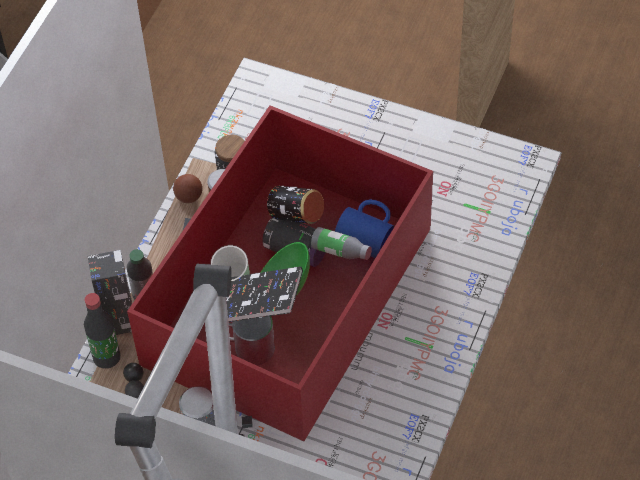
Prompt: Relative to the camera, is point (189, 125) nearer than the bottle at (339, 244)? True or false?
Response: False

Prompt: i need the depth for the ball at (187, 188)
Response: The camera is 12.5 feet from the ball at (187, 188).

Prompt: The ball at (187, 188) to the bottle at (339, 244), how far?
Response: Approximately 1.3 feet.

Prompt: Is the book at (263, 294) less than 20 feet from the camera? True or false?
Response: True

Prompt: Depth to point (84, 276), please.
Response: Point (84, 276) sits about 14.3 feet away.

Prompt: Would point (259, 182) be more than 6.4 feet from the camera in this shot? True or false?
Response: True

